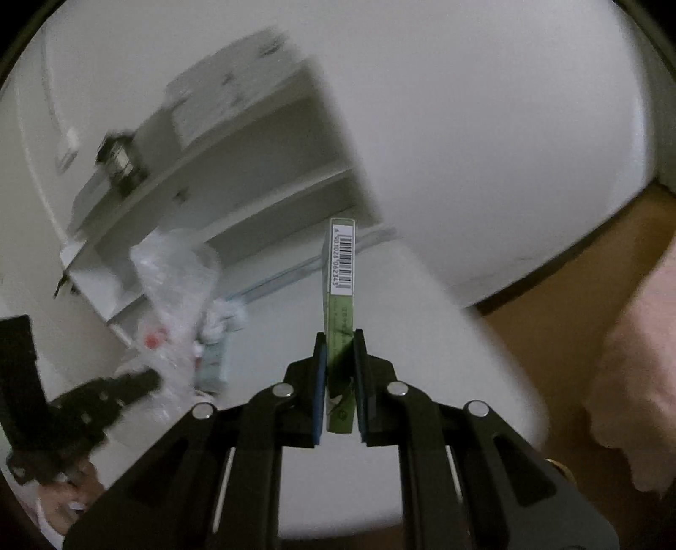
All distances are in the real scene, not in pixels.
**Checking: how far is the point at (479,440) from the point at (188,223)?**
70.5 centimeters.

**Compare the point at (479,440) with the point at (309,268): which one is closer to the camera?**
The point at (479,440).

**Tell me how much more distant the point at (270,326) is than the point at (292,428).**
33.6 centimeters.

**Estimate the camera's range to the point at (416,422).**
6.1 centimeters.

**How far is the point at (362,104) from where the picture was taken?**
48.5 centimeters.

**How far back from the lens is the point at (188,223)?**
57.4 centimeters.

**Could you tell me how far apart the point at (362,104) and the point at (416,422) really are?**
60.1 centimeters.

